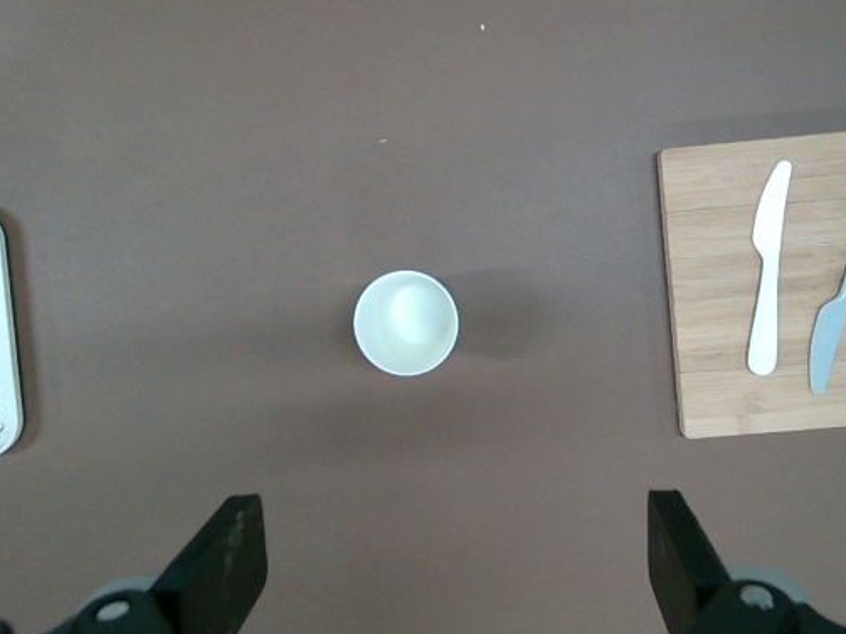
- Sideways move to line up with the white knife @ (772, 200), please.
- right by 0.234 metres
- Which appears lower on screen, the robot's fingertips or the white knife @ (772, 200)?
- the robot's fingertips
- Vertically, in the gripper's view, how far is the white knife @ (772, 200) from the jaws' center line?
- up by 0.071 metres
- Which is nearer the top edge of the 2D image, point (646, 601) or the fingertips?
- the fingertips
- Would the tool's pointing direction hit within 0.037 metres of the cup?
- no
